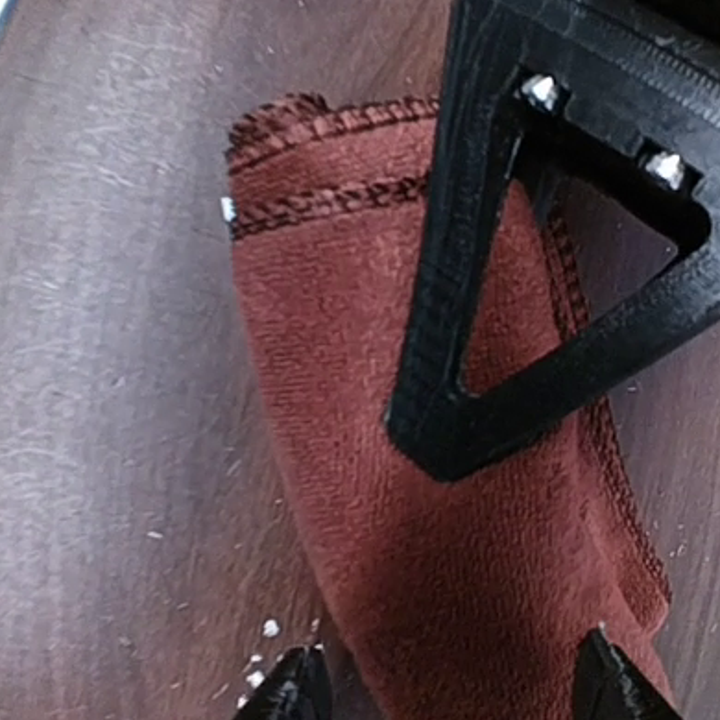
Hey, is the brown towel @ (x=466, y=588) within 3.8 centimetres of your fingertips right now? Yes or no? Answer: yes
